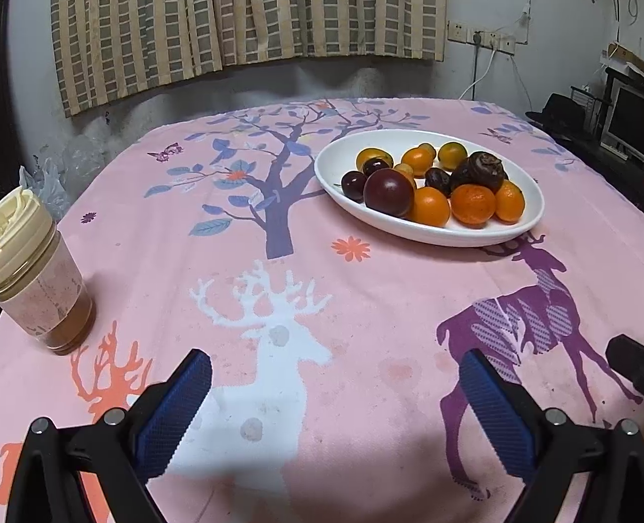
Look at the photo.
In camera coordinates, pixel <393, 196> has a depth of 22.2 cm.
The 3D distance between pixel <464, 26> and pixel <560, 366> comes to 124.2 cm.
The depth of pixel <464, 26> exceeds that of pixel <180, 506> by 71.4 cm.
